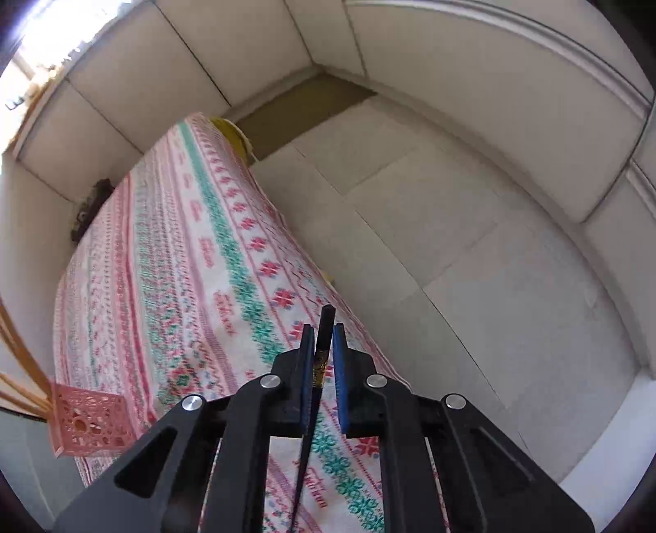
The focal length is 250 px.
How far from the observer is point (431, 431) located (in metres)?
0.07

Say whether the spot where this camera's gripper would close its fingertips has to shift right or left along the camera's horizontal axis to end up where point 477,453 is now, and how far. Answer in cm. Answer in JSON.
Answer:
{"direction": "right", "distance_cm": 4.1}

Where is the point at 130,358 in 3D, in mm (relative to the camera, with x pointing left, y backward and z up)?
(229, -221, -104)

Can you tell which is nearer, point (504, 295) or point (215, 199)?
point (215, 199)

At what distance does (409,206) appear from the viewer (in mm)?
528

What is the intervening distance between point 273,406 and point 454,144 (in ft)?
2.35

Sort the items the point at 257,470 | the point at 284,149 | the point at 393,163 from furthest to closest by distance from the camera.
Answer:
the point at 284,149, the point at 393,163, the point at 257,470

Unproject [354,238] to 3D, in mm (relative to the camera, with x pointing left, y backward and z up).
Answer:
(-67, -542, 70)

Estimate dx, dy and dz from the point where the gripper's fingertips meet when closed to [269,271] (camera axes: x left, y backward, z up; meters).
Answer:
(0.043, -0.066, 0.036)

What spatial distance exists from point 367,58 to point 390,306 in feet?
2.30

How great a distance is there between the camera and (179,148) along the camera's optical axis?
0.35m

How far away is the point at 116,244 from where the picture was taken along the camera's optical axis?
0.32 meters

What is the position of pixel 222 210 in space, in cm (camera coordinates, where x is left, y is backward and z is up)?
(10.7, -24.5, 6.3)

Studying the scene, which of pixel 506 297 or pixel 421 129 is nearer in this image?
pixel 506 297

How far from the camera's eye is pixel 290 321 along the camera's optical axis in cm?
17.3

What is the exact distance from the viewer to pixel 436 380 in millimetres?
392

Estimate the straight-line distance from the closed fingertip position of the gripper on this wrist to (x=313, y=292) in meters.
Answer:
0.07

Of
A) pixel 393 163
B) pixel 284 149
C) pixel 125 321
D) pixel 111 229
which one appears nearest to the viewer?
pixel 125 321

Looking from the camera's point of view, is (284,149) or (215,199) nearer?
(215,199)

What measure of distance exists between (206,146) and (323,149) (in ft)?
1.41

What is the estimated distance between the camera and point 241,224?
0.23 metres

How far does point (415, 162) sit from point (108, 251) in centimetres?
70.2

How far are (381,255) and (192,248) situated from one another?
14.63 inches

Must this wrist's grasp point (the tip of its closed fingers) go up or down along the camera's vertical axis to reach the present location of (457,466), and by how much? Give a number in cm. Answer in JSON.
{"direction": "down", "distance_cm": 1.8}

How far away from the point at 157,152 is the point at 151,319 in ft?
1.19

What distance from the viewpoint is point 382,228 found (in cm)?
52.9

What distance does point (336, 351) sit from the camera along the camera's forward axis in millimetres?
100
